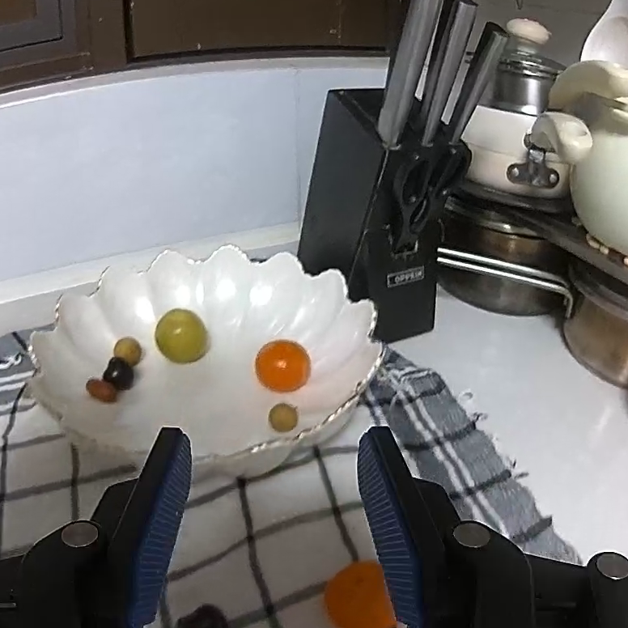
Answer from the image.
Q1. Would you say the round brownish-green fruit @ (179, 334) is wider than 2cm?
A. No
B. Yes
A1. B

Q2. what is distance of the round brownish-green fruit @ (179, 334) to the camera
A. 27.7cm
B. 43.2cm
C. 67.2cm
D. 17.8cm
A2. B

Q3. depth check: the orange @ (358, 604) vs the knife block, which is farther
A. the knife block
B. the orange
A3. A

